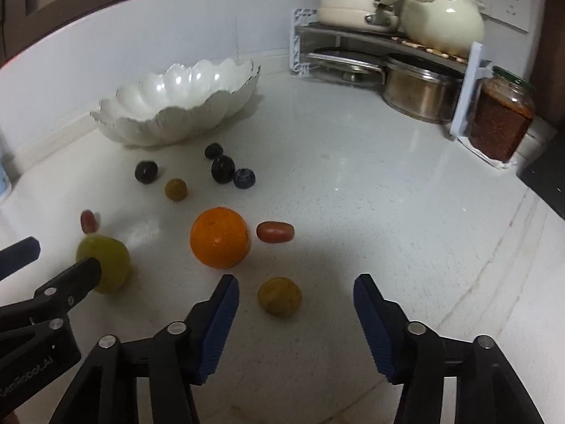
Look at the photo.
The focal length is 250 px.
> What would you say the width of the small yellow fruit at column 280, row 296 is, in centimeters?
Approximately 2.8cm.
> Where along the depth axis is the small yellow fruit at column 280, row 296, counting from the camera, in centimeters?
Approximately 15.0cm.
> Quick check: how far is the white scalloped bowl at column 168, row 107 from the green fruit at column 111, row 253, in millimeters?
Approximately 171mm.
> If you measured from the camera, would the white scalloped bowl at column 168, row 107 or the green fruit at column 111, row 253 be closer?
The green fruit.
